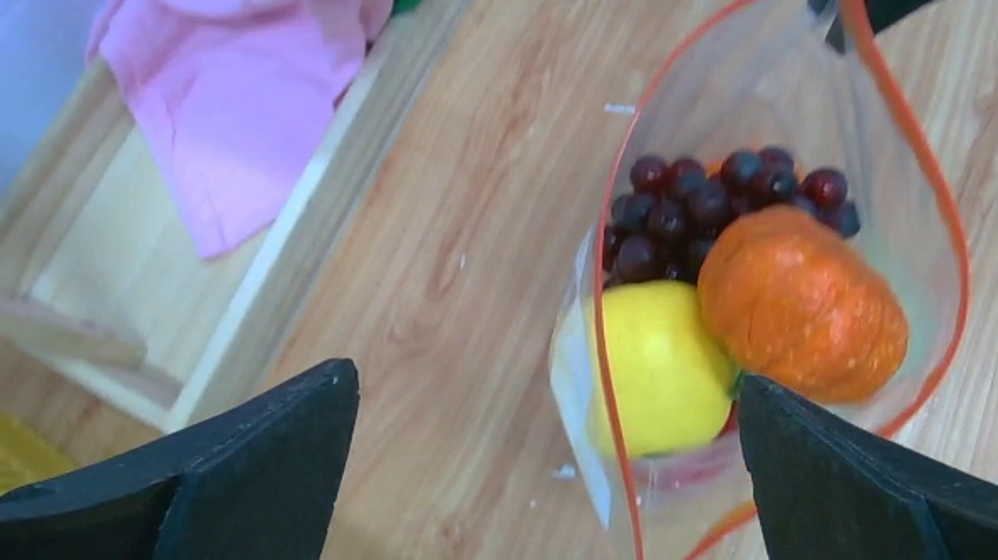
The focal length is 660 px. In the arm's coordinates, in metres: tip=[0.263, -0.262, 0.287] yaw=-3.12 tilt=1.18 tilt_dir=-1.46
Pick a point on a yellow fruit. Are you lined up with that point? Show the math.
Yellow fruit: at (673, 376)
Where the gripper would land if lowered straight down: (604, 430)
Offset right in the image ≈ 0.026 m
Offset up in the image ≈ 0.019 m
Image right, in the arm's axes = (cos(yaw), sin(yaw)) = (cos(-3.12), sin(-3.12)) = (-1.000, -0.022)
Image up, in the arm's axes = (-sin(yaw), cos(yaw)) = (0.022, -1.000)
Move = offset right × image right + offset up × image up = 0.026 × (-1.000, -0.022) + 0.019 × (0.022, -1.000) = (-0.026, -0.020) m
Goal = tip + move = (0.263, -0.262) + (-0.026, -0.020) = (0.237, -0.282) m
Length of the move = √((-0.026)² + (-0.020)²) = 0.033 m
Lined up (within 0.02 m)? 0.033 ≥ 0.02, so no
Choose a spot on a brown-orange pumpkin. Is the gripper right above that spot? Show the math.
Brown-orange pumpkin: at (802, 314)
Where the gripper would land if lowered straight down: (604, 430)
Offset right in the image ≈ 0.071 m
Offset up in the image ≈ 0.035 m
Image right, in the arm's axes = (cos(yaw), sin(yaw)) = (cos(-3.12), sin(-3.12)) = (-1.000, -0.022)
Image up, in the arm's axes = (-sin(yaw), cos(yaw)) = (0.022, -1.000)
Move = offset right × image right + offset up × image up = 0.071 × (-1.000, -0.022) + 0.035 × (0.022, -1.000) = (-0.070, -0.037) m
Goal = tip + move = (0.263, -0.262) + (-0.070, -0.037) = (0.193, -0.299) m
Length of the move = √((-0.070)² + (-0.037)²) = 0.079 m
Lined up (within 0.02 m)? 0.079 ≥ 0.02, so no
